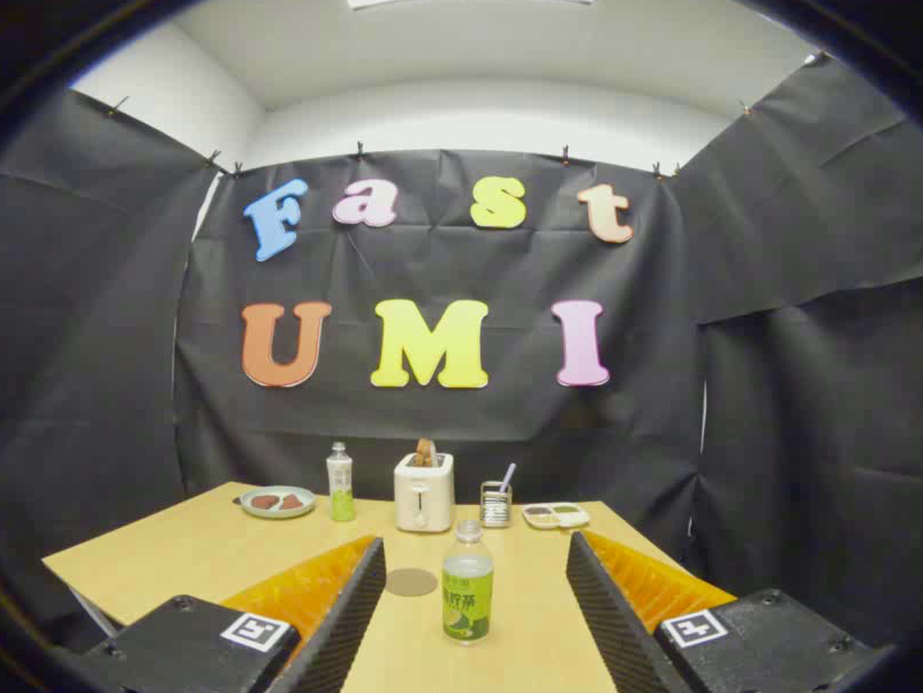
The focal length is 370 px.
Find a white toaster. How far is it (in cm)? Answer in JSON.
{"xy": [424, 483], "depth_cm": 78.0}
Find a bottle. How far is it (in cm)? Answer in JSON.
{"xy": [337, 464], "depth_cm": 81.5}
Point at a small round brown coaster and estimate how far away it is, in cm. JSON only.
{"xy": [408, 581], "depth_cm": 52.9}
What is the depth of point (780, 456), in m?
0.72
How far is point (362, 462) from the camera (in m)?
1.04
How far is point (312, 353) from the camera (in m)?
1.07
